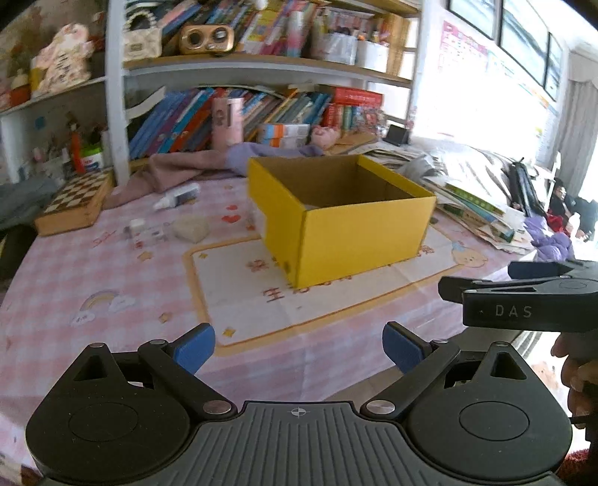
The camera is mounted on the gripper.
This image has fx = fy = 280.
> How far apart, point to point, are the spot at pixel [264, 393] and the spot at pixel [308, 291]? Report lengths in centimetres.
Close to 14.5cm.
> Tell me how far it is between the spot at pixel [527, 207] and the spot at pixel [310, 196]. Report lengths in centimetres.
I'd say 173.9cm.
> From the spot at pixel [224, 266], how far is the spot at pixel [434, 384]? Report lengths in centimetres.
Somewhere around 36.0cm.
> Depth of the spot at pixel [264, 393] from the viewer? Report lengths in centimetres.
It's about 30.8cm away.
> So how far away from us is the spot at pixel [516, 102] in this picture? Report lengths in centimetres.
The camera is 141.1cm from the spot at pixel [516, 102].
